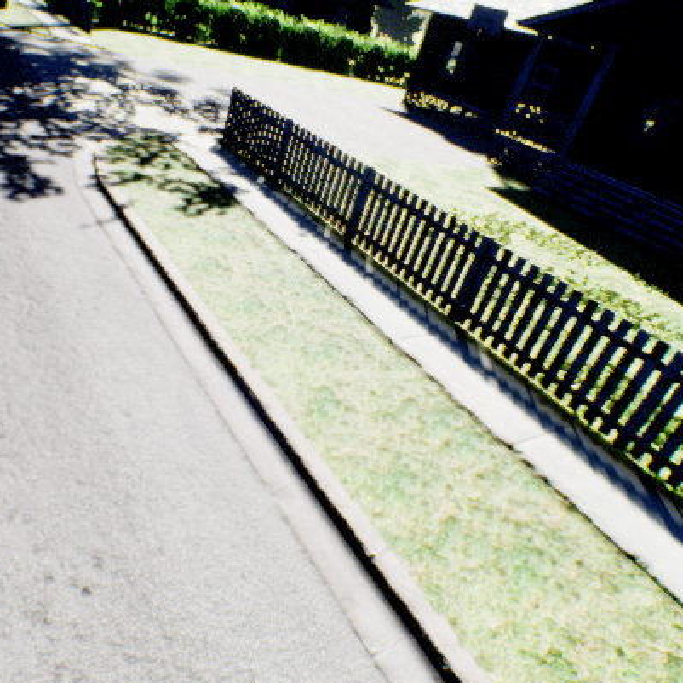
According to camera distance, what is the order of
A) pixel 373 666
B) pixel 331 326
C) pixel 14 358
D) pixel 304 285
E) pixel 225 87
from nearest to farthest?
pixel 373 666 < pixel 14 358 < pixel 331 326 < pixel 304 285 < pixel 225 87

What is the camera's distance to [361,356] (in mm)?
6108

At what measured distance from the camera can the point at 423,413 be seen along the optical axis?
5605 mm

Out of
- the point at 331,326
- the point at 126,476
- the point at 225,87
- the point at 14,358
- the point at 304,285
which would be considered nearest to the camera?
the point at 126,476

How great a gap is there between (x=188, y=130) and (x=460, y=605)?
11408 mm

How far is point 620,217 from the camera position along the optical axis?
1574 cm

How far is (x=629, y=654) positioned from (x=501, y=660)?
100 centimetres

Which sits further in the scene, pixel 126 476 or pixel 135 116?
pixel 135 116

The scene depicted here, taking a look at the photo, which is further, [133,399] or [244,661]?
[133,399]

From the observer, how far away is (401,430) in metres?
5.27

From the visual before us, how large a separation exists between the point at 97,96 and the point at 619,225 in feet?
46.7

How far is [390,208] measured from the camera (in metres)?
8.30

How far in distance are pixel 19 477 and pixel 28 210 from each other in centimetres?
452

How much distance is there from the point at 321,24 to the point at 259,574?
115ft

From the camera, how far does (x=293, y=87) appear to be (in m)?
22.5

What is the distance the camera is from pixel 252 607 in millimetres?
3540

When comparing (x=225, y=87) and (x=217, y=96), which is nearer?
(x=217, y=96)

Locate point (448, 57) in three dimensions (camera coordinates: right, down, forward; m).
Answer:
(5.21, -14.07, 26.16)

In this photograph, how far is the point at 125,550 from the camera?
11.6 ft

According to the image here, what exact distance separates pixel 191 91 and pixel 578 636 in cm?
1672

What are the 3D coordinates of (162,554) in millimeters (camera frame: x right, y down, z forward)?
(-1177, 1364, 3597)

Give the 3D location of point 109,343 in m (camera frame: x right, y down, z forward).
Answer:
(-2.25, 0.00, 5.10)

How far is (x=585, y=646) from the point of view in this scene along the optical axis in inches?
158
